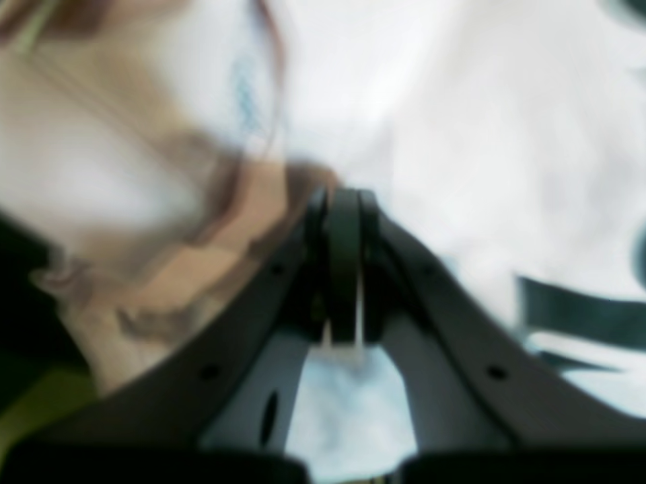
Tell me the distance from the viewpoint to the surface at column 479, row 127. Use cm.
About 12.5 cm.
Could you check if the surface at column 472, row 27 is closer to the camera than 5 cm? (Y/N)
N
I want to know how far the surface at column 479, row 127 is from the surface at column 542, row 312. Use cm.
8.3 cm or so.
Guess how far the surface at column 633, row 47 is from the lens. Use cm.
Looks like 10.4 cm.
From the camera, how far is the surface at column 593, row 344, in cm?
It's about 14.8 cm away.
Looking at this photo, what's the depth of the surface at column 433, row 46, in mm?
Somewhere near 118 mm.
